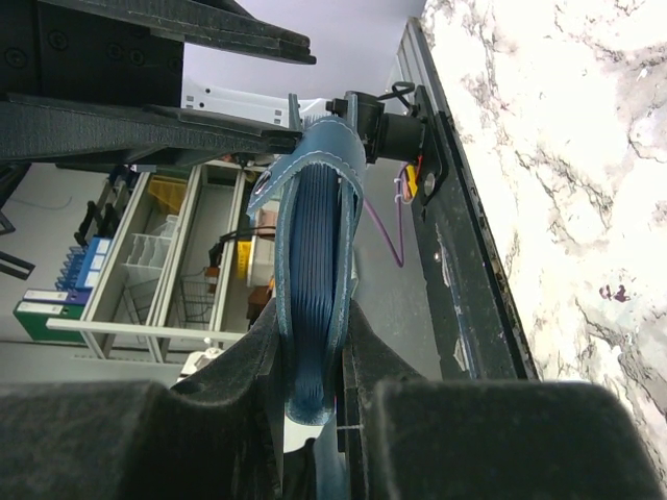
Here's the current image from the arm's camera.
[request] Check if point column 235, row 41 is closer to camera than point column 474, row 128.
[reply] yep
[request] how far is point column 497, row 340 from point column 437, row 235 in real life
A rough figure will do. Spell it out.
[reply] eighteen centimetres
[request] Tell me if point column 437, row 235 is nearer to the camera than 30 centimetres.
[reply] nope
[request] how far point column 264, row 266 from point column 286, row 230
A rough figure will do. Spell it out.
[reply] two hundred thirty-nine centimetres
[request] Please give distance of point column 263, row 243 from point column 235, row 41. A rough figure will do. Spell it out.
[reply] two hundred forty-five centimetres
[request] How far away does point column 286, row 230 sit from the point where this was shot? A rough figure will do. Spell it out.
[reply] eleven centimetres
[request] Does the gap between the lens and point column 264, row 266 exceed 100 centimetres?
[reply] yep
